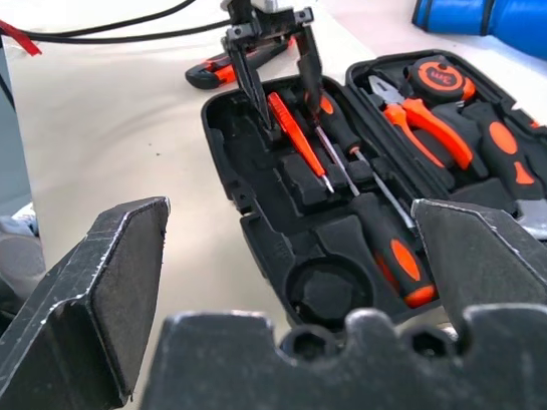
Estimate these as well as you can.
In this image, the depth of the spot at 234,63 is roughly 314 millimeters.
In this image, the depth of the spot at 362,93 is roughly 361 millimeters.
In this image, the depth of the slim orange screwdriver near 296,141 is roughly 325 millimeters.
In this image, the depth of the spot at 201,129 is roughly 363 millimeters.
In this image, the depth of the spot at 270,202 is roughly 304 millimeters.
